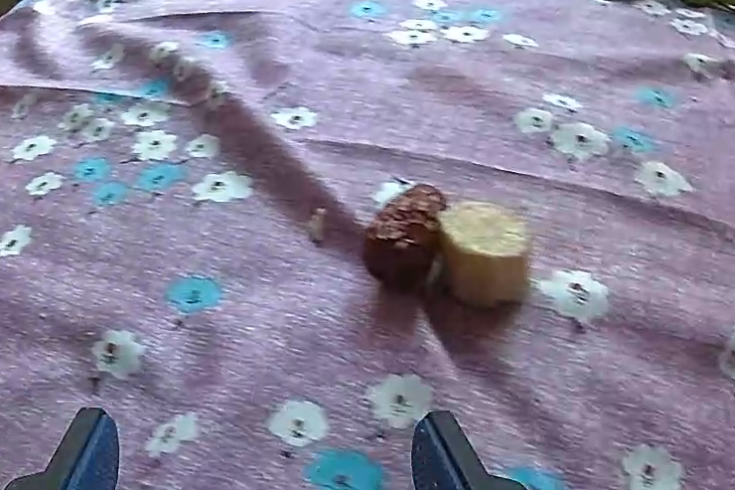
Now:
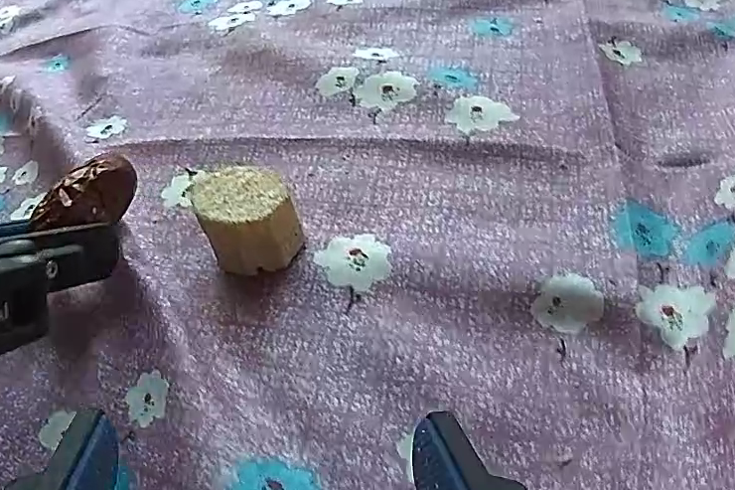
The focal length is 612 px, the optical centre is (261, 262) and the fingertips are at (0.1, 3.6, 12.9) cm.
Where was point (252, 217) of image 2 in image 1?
[507, 253]
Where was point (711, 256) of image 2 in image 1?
out of view
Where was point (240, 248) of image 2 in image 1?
[492, 278]
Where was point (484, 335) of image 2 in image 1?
[680, 374]
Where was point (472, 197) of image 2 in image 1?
[663, 253]
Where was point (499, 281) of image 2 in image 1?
[696, 331]
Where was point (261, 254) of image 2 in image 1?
[511, 286]
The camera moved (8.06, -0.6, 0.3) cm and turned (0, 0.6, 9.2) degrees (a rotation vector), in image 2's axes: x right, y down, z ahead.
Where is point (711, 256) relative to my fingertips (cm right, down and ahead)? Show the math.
Same point in image 1: out of view, so can't triangulate
Depth by eye: about 14.9 cm
Right of the camera: about 13.7 cm
Down from the camera: about -0.2 cm
From the fingertips = (right, down, depth) - fingertips = (13.7, -0.2, 14.9) - (0.1, 3.6, 12.9) = (13.6, -3.8, 2.0) cm
Between the fingers? no
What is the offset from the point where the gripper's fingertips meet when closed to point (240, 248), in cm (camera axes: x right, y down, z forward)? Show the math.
Same point in image 1: (492, 278)
Lens distortion: small
With the camera's turn undone = (492, 278) rotated by (0, -0.6, -9.2) degrees = (484, 241)
Shift in x = 484 - 240 = 244 px
Pixels from centre = 484 - 261 = 223 px
Depth = (focal length * move right - pixels from centre * move ahead) / shift = (612 * 8.06 - 223 * 0.3) / 244 = (4932.72 - 66.9) / 244 = 4865.82 / 244 = 19.9 cm
Right of the camera = (x - centre x) * depth / focal length = (240 - 261) * 19.9 / 612 = -0.7 cm
Down from the camera = (y - centre y) * depth / focal length = (248 - 262) * 19.9 / 612 = -0.5 cm
From the fingertips = (right, down, depth) - fingertips = (-0.7, -0.5, 19.9) - (0.1, 3.6, 12.9) = (-0.8, -4.1, 7.0) cm
Between the fingers? no
